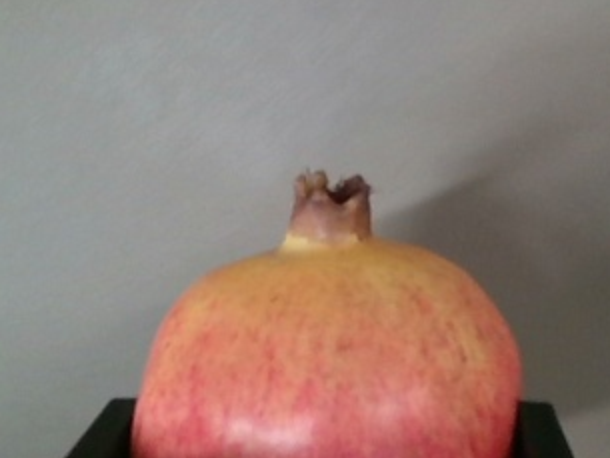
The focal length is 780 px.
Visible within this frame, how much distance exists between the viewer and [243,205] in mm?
249

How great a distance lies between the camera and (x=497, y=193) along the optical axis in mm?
227

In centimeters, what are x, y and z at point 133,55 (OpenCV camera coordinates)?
(-5.4, -5.6, 24.8)

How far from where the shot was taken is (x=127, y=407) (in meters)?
0.15

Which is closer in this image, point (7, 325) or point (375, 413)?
point (375, 413)

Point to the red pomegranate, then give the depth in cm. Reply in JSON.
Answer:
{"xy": [327, 437], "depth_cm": 12.7}

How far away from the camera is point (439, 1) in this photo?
0.22m

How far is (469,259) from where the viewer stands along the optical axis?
23.4 cm

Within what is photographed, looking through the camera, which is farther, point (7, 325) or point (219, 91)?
point (7, 325)

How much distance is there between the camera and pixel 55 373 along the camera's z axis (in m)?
0.28

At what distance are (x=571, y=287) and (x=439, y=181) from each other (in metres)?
0.05

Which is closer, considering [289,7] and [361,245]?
[361,245]

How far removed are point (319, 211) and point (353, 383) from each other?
0.04 m

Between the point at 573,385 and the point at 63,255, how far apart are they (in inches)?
6.70

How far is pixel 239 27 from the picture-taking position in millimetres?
237

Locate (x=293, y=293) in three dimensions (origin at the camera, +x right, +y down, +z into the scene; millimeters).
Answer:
(-2, 11, 141)

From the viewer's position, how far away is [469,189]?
0.23 metres

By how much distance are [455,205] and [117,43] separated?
0.12m
